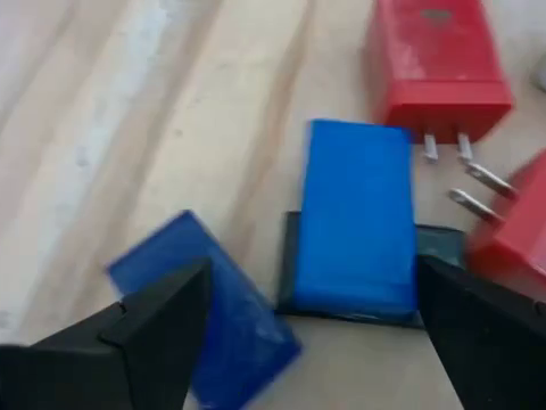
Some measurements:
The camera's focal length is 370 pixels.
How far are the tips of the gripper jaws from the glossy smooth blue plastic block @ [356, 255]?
0.6 inches
